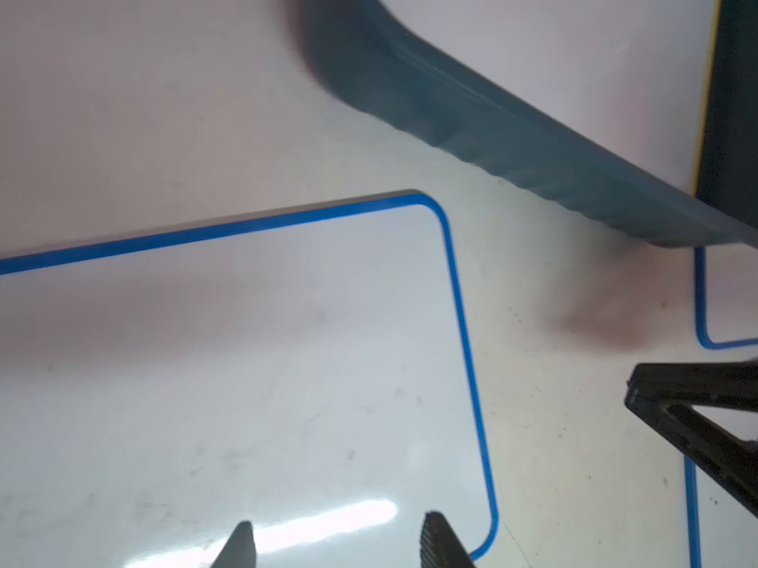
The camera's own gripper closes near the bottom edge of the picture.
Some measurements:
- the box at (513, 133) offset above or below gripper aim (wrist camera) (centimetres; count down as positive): -8.6
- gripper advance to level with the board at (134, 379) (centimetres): 7.8
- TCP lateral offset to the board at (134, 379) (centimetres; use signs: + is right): -8.5
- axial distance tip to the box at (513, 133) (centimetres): 13.6
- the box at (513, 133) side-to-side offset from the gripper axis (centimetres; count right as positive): 8.9
